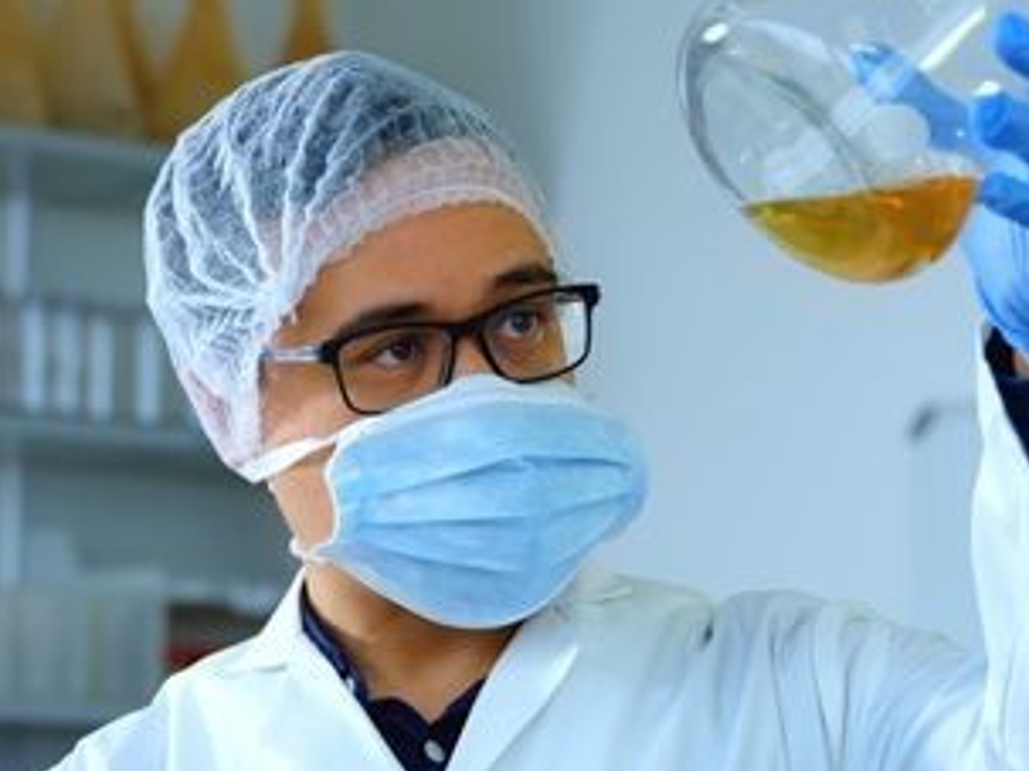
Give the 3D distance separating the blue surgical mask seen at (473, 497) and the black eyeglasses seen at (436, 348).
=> 0.07 meters
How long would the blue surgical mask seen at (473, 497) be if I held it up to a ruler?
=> 0.17 meters
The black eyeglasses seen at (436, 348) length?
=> 0.14 meters
